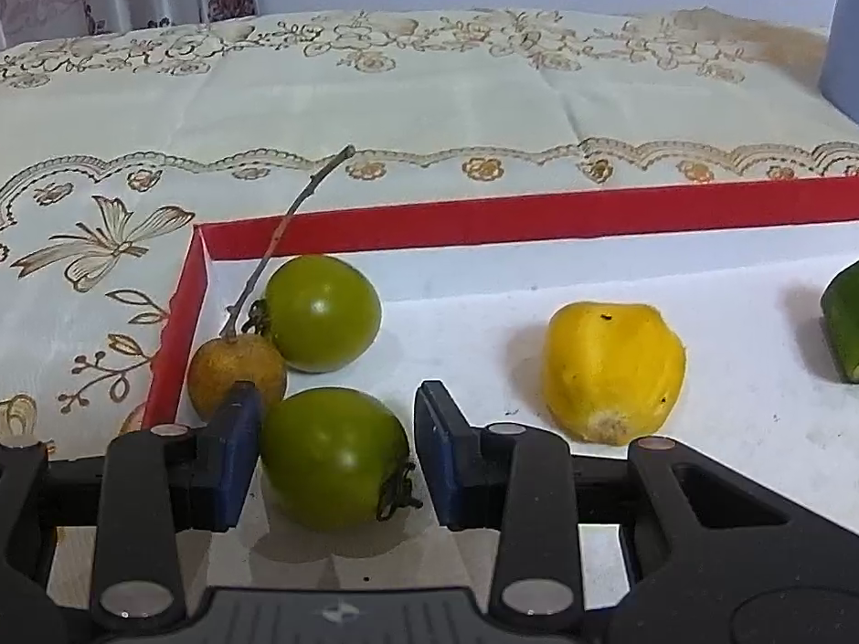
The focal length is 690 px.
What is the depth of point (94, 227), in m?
0.28
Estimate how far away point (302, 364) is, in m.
0.19
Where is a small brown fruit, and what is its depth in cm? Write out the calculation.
Pixel: (245, 358)
Opposite edges: (187, 383), (284, 364)
Size in the image = √((284 - 187)² + (383 - 364)²) = 99 px
Real size ≈ 2.7 cm
Distance from the camera = focal length · real size / size in the image = 690 · 2.7 / 99 = 18.8 cm
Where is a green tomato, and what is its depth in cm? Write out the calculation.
Pixel: (322, 300)
Opposite edges: (288, 262), (353, 360)
Size in the image = √((353 - 288)² + (360 - 262)²) = 118 px
Real size ≈ 3.4 cm
Distance from the camera = focal length · real size / size in the image = 690 · 3.4 / 118 = 19.9 cm
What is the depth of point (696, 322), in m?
0.21
